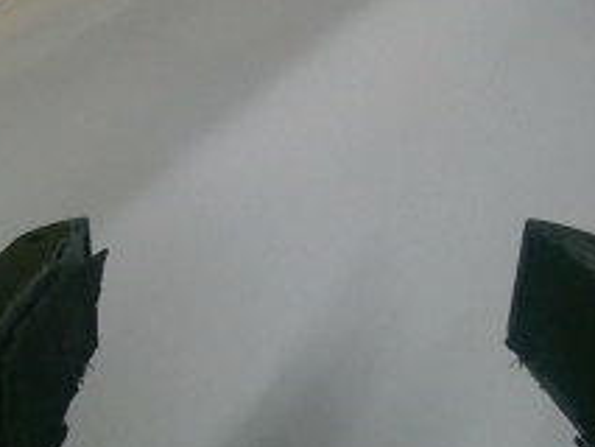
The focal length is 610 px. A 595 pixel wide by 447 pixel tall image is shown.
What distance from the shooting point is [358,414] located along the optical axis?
163 millimetres

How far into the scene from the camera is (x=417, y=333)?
0.590 feet

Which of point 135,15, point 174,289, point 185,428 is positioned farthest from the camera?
point 135,15

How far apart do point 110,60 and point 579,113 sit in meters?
0.186

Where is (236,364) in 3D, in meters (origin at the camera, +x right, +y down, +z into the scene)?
(-0.017, 0.038, 0.165)

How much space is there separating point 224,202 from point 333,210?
0.036 meters

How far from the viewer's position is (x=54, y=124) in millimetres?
204

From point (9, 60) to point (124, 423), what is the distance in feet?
0.478

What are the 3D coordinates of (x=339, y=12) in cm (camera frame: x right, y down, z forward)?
(1.8, -9.2, 26.5)

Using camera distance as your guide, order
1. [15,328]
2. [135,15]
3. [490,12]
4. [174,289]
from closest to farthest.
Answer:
[15,328]
[174,289]
[135,15]
[490,12]

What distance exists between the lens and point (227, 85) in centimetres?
22.8

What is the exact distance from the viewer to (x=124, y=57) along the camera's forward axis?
229 millimetres

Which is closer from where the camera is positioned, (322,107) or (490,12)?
(322,107)

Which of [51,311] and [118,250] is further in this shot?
[118,250]

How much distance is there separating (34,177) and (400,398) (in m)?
0.131

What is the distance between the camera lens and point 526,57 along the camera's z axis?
267mm

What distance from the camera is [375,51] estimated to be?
253mm

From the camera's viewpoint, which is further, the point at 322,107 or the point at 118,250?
the point at 322,107

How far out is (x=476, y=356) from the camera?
0.179 metres

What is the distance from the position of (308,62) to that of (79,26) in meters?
0.093

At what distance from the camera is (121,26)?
0.239m

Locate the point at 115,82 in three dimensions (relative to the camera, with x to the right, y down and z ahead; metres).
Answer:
(-0.068, -0.053, 0.221)

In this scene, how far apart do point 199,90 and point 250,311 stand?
0.092 metres
